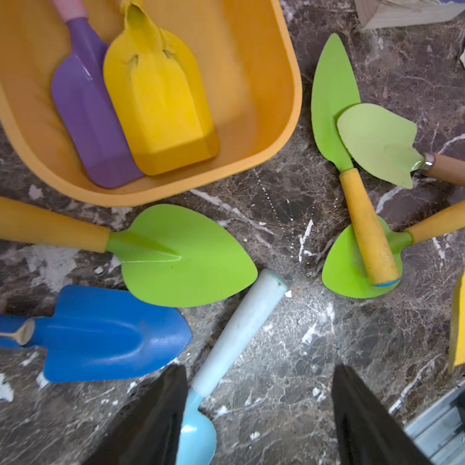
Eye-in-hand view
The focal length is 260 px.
[INFO] the pale blue shovel located at (224,349) lateral displacement (centimetres; count right as positive): -2.7
[INFO] the yellow shovel located at (152,73) lateral displacement (centimetres; use signs: + is right): -7.2
[INFO] the purple shovel located at (82,100) lateral displacement (centimetres; positive means right): -12.2
